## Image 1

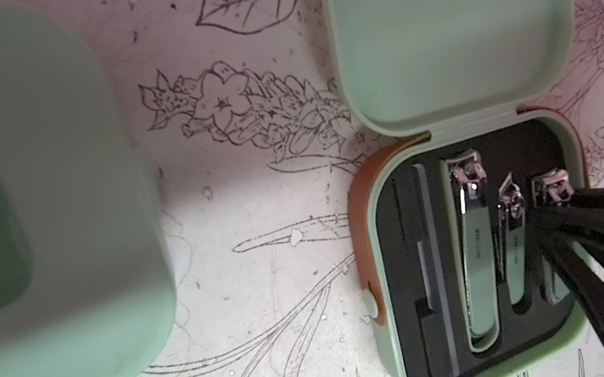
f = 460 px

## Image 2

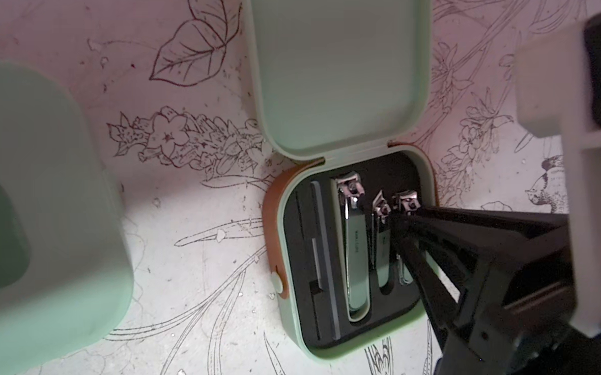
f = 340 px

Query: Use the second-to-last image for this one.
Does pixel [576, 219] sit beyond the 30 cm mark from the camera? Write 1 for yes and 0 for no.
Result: 0
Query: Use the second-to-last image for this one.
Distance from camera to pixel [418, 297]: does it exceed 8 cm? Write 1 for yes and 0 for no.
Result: 1
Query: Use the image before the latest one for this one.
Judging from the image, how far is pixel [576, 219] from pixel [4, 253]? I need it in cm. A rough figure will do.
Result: 18 cm
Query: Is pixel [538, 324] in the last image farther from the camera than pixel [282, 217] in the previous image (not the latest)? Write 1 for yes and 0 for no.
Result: 0
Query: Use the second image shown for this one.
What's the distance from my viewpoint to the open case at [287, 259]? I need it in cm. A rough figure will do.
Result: 18 cm
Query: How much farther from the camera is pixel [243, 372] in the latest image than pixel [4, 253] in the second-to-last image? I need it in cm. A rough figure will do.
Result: 5 cm
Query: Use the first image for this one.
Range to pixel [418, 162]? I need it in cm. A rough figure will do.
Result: 18 cm
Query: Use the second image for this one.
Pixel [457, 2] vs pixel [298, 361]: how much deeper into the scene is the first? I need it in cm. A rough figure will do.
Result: 4 cm
